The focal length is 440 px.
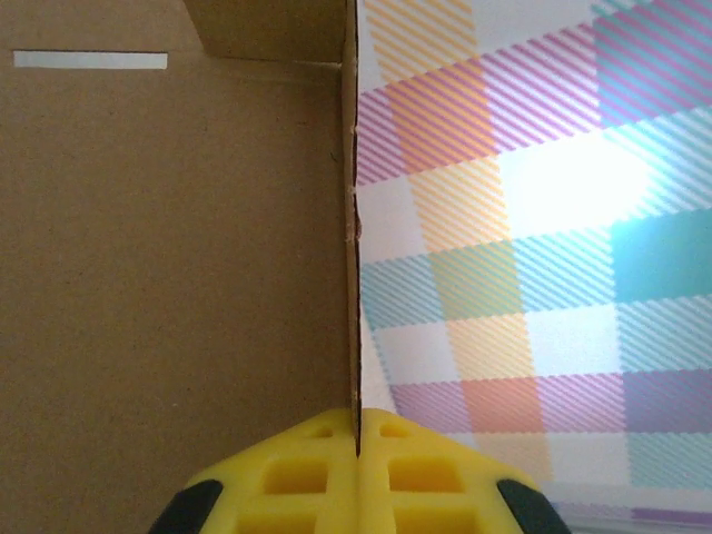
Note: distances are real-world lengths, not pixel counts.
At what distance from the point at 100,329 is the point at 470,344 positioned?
1.412ft

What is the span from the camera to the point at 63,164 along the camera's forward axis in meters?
0.159

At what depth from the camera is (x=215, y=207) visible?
0.494 feet

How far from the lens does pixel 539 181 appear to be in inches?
16.10

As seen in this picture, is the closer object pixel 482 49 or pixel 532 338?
pixel 482 49

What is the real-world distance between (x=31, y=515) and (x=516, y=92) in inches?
16.48

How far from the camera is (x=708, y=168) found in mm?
366

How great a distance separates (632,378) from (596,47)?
34.1 cm

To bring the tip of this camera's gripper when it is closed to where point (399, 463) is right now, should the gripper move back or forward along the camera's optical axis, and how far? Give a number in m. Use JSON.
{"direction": "back", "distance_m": 0.021}

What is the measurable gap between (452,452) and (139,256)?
0.124 meters

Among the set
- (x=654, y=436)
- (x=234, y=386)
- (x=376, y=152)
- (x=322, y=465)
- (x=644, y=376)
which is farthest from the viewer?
(x=654, y=436)

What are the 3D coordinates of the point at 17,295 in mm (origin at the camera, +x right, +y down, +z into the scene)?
(-119, 10, 154)

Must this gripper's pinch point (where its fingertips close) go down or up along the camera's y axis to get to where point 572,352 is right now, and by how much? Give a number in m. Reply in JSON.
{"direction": "down", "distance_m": 0.057}

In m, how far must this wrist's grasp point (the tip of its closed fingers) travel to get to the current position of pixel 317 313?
0.060

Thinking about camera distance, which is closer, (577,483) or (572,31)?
(572,31)

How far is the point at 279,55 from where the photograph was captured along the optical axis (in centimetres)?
15.6

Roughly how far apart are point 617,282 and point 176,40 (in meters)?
0.436

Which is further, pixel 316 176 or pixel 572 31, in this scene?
pixel 572 31

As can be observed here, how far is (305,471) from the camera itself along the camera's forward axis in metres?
0.072

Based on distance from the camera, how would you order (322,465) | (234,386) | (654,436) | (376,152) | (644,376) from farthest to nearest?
(654,436) → (644,376) → (376,152) → (234,386) → (322,465)

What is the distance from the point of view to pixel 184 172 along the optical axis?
0.152m

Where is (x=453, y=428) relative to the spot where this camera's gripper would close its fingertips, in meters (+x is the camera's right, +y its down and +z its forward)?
(0.134, 0.177, 0.483)

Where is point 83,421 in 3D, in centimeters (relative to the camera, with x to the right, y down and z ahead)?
(-9.0, 5.2, 14.6)

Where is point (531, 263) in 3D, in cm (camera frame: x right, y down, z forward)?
(18.4, -0.6, 44.6)

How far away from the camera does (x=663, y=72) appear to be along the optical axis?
345 mm

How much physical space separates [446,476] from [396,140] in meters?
0.392

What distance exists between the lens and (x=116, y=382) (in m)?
0.146
